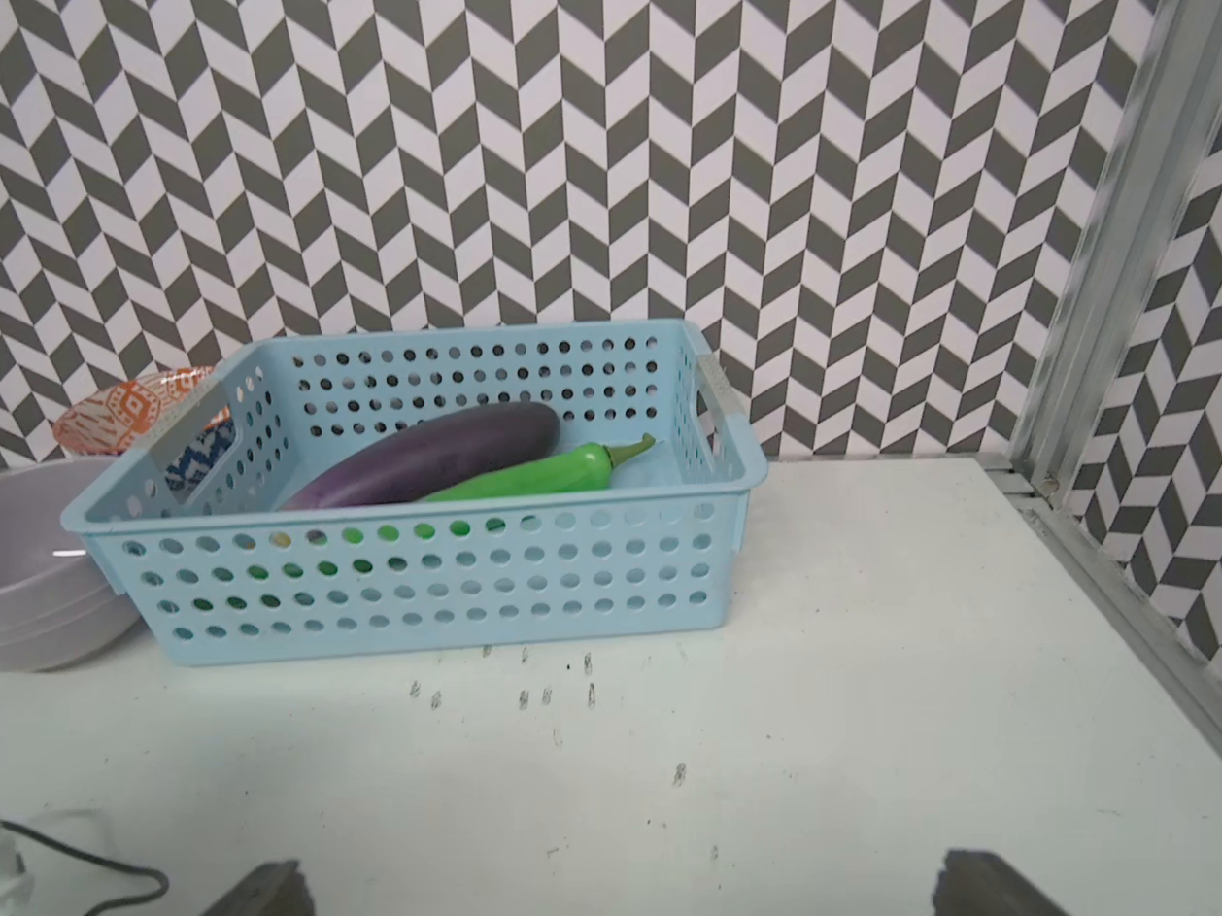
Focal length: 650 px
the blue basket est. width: 30.0cm.
